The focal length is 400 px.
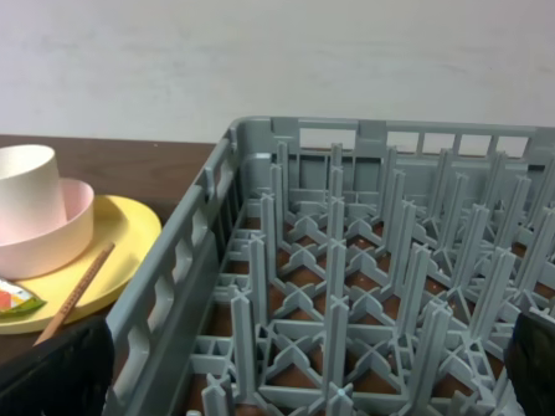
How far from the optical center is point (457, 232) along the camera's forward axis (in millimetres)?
389

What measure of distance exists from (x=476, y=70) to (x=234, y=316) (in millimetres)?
473

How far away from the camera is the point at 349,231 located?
0.396m

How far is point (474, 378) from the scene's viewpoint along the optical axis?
0.254 meters

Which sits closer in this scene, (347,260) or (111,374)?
(111,374)

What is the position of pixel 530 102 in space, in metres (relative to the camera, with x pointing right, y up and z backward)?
(0.348, 0.145, -0.527)

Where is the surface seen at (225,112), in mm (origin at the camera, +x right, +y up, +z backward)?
(-76, 141, -599)

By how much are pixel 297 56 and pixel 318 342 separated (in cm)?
39.7

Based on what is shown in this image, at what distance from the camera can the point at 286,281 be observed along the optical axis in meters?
0.350

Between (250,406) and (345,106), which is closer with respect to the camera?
(250,406)

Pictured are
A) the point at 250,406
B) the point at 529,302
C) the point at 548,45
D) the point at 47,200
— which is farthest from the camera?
the point at 548,45

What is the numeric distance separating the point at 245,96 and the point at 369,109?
17.9 cm

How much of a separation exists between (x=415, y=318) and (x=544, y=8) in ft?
1.445

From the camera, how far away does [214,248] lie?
339 mm

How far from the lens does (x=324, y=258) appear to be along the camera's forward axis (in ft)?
1.216

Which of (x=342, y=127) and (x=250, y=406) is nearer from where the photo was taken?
(x=250, y=406)

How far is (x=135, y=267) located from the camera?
374 millimetres

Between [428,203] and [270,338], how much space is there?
0.233 metres

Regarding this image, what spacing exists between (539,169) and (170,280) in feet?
1.184

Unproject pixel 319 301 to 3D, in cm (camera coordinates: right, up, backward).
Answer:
(3.4, -7.5, -32.3)

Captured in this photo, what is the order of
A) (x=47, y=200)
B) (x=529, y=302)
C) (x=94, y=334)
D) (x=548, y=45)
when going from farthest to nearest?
(x=548, y=45) > (x=47, y=200) > (x=529, y=302) > (x=94, y=334)

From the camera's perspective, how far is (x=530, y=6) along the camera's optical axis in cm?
47.1

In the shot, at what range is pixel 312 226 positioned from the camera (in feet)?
1.320
